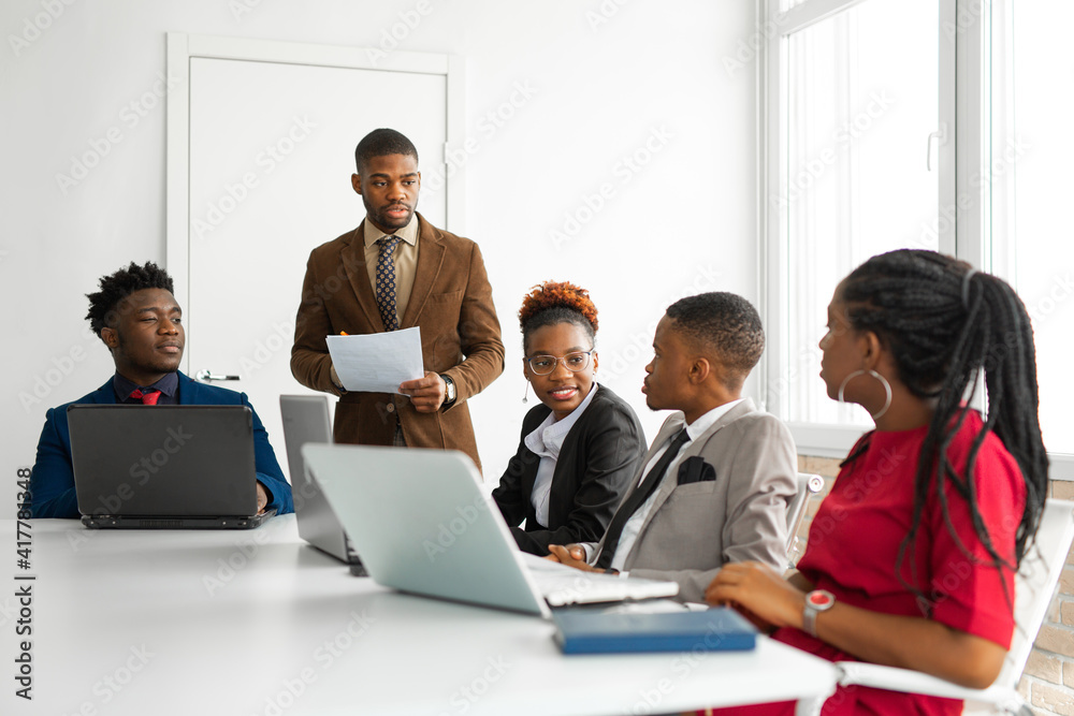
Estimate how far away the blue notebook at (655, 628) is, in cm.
88.7
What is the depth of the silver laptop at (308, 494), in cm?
150.7
